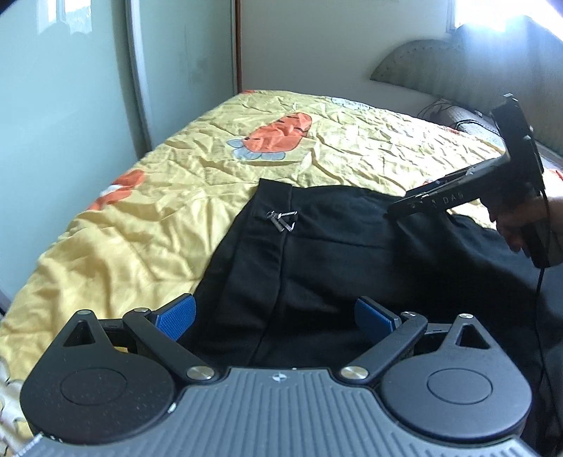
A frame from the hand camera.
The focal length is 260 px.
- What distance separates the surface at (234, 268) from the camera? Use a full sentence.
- The surface at (234, 268) lies at roughly 21.8 centimeters from the camera.
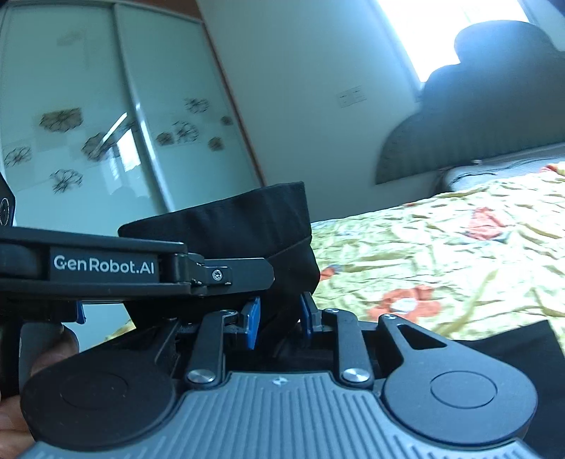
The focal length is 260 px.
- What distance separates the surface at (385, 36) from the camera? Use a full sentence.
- The surface at (385, 36) lies at roughly 114.2 centimeters from the camera.
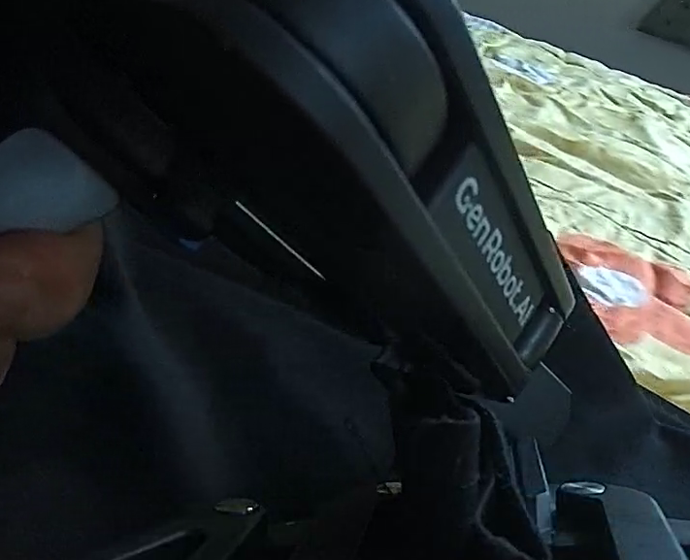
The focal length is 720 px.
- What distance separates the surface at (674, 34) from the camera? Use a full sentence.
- The surface at (674, 34) lies at roughly 130.5 centimeters from the camera.
